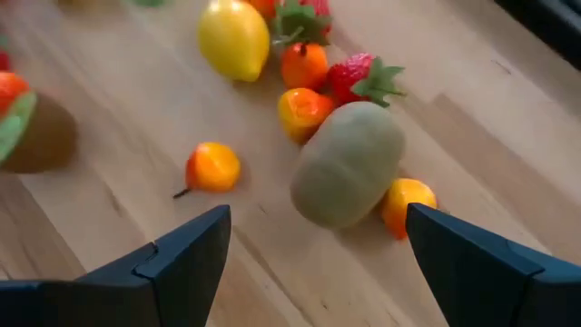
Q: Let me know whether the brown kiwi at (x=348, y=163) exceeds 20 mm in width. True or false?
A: True.
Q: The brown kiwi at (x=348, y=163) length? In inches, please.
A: 2.8
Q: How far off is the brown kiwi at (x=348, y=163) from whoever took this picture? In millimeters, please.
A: 148
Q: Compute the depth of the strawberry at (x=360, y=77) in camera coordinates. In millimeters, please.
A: 167
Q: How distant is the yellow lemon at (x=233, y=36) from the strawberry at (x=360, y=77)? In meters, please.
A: 0.077
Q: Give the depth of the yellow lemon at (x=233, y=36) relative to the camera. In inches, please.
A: 6.7
